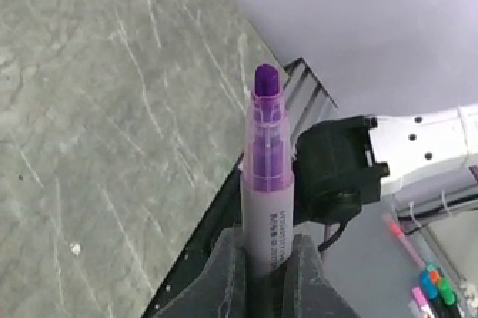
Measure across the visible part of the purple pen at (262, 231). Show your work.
Physical size ~ 1.0 cm
Edges: (243, 231), (291, 231)
Size in the image = 291 - 243 = 48 px
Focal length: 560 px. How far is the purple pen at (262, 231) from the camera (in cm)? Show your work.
Depth = focal length * physical size / size in the image = 560 * 1.0 / 48 = 11.7 cm
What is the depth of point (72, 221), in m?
0.41
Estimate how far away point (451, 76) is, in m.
0.76
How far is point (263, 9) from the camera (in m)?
0.76
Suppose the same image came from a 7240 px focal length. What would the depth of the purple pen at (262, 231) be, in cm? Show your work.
Depth = focal length * physical size / size in the image = 7240 * 1.0 / 48 = 150.8 cm
